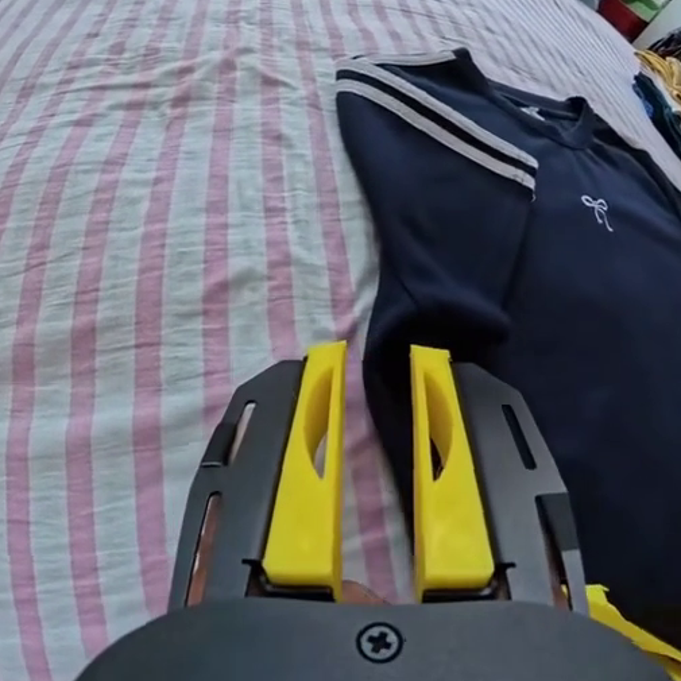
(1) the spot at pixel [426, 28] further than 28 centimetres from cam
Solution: Yes
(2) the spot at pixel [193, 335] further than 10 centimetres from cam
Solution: Yes
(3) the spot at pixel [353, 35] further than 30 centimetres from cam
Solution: Yes
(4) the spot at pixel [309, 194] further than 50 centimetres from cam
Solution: No
